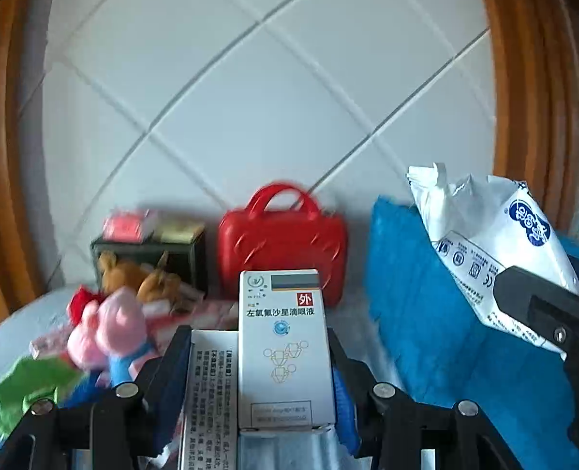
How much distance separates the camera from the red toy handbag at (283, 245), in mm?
roughly 630 mm
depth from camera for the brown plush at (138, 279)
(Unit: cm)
roughly 53.4 cm
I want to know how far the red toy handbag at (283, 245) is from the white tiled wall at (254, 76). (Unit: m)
roughly 0.423 m
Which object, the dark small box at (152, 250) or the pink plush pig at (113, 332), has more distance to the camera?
the dark small box
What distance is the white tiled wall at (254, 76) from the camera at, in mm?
roughly 662 mm
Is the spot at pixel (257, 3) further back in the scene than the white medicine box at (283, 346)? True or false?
true
